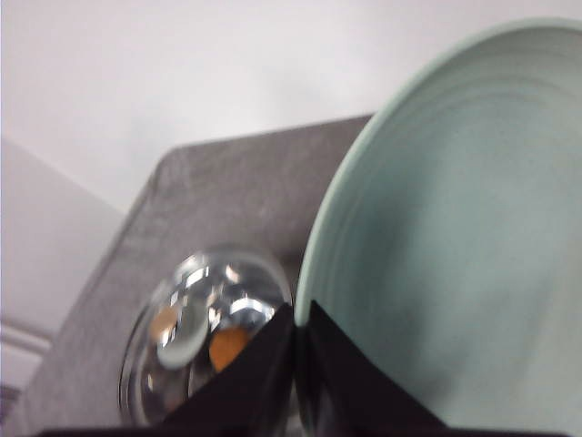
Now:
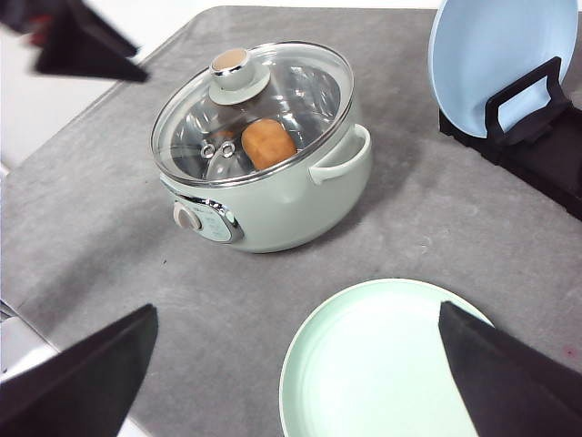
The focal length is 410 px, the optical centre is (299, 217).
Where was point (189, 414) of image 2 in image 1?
out of view
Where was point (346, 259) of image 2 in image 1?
out of view
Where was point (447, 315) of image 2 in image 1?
on the gripper
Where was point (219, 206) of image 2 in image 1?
out of view
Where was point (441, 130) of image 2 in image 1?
hidden
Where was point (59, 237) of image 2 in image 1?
out of view
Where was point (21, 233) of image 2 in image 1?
out of view
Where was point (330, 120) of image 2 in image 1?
hidden
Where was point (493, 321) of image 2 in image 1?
out of view
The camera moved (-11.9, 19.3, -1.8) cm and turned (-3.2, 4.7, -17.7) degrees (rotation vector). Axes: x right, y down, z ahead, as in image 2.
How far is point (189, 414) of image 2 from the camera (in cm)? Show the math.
In image 1: out of view, so can't triangulate
Depth by eye ≈ 40.6 cm
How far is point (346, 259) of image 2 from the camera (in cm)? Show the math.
In image 1: out of view, so can't triangulate
Depth by eye ≈ 46.6 cm
